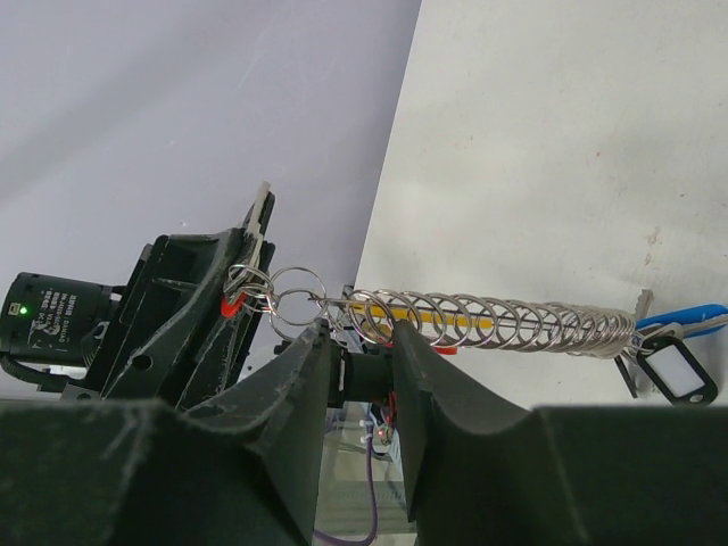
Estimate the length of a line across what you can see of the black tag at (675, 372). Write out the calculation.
Actual size ≈ 2.3 cm
Opposite edges: (659, 387), (694, 357)
Size in pixels = √((694 − 659)² + (387 − 357)²) = 46 px
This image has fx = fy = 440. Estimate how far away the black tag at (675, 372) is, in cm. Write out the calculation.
Depth = focal length × actual size ÷ size in pixels = 440 × 2.3 ÷ 46 = 22.0 cm
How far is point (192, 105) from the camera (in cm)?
71.3
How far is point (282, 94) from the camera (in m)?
0.748
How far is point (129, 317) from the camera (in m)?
0.219
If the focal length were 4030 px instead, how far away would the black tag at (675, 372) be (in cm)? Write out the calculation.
Depth = focal length × actual size ÷ size in pixels = 4030 × 2.3 ÷ 46 = 201.5 cm
